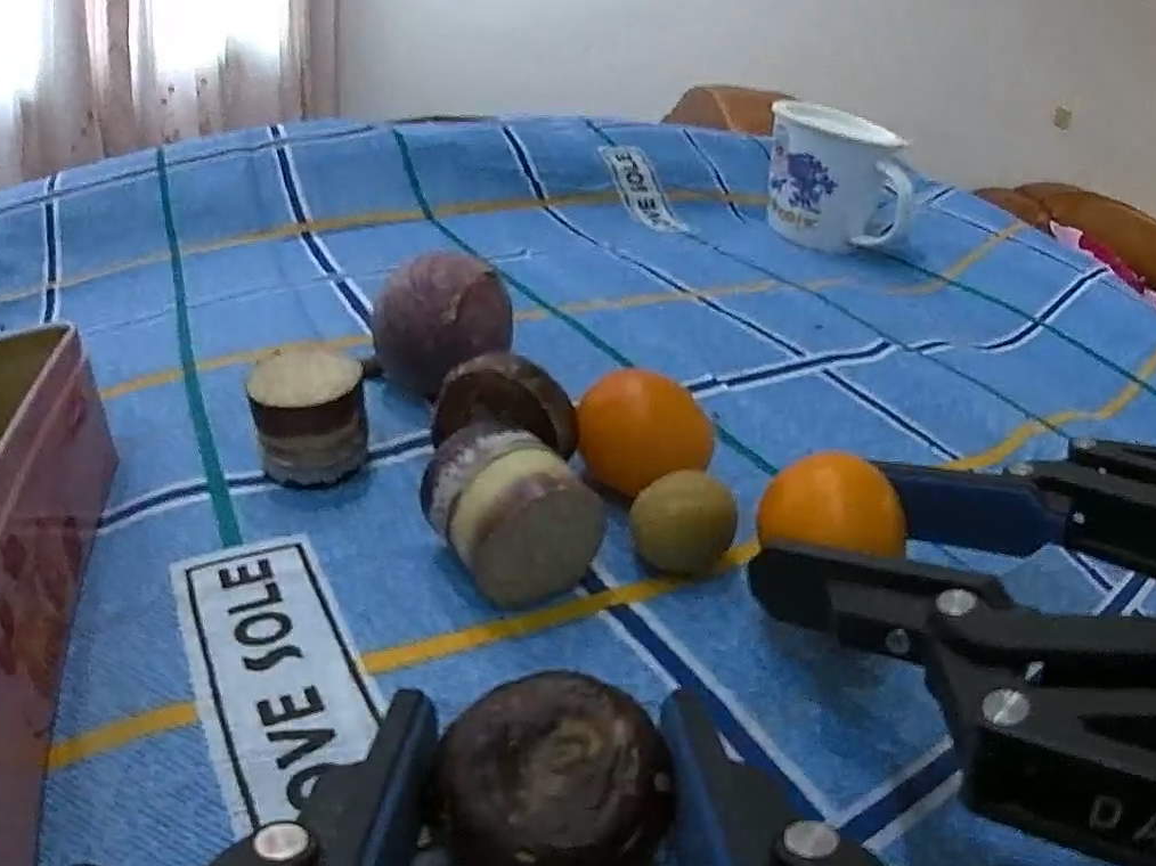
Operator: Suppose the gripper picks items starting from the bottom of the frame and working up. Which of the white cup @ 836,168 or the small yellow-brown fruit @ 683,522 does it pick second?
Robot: the white cup
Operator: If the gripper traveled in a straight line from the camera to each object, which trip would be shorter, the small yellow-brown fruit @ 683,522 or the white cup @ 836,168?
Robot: the small yellow-brown fruit
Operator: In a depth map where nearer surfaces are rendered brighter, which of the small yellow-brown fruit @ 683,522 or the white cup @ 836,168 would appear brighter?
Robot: the small yellow-brown fruit
